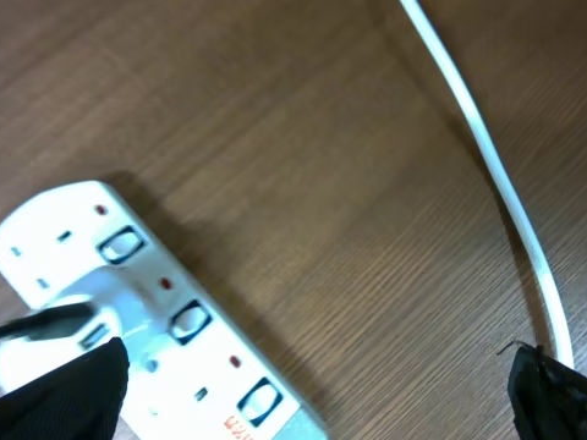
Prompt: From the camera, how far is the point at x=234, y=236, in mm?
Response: roughly 237 mm

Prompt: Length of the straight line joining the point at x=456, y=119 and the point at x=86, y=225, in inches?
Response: roughly 8.8 in

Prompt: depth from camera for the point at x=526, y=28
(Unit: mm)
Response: roughly 248 mm

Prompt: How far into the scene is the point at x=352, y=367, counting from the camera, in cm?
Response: roughly 22.2 cm

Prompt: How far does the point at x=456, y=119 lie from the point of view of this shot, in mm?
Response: roughly 242 mm

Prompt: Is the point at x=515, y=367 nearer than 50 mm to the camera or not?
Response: no

